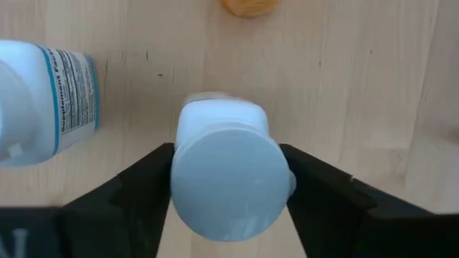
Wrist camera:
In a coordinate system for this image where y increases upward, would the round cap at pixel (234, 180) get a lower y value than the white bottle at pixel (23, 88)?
yes
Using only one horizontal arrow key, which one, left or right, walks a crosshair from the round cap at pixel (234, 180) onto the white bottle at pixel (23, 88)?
left
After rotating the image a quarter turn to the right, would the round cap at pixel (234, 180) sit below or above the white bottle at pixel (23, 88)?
below
